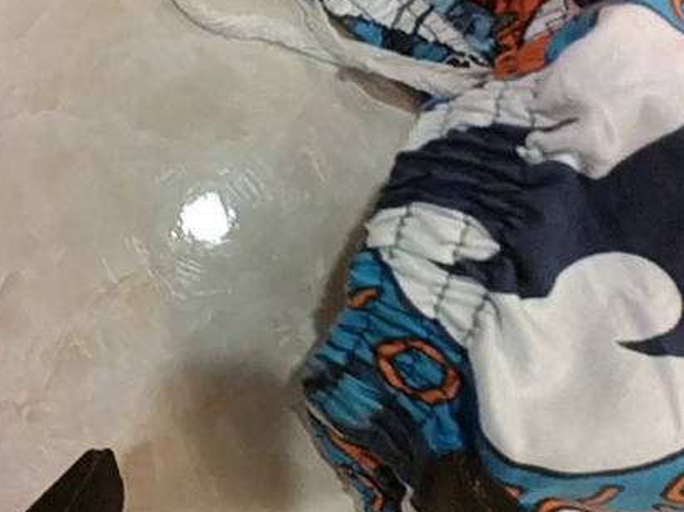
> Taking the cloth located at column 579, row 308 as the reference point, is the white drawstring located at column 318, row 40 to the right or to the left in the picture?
left
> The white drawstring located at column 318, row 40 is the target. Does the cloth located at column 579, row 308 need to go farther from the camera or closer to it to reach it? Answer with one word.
farther
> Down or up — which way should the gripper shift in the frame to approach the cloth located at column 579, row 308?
up
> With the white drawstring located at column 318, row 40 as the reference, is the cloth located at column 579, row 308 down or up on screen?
down
